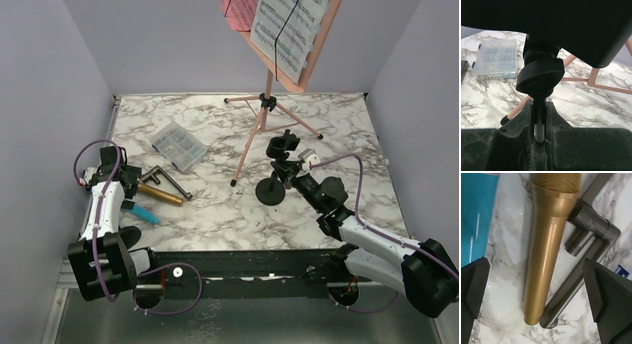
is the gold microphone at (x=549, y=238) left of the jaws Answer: No
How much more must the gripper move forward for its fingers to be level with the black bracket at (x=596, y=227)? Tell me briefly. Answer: 6.9 cm ahead.
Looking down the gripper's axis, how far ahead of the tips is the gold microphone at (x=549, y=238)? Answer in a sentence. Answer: That'd be 4.2 cm.
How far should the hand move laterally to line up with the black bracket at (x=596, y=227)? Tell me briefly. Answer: Estimate: 7.1 cm to the right.
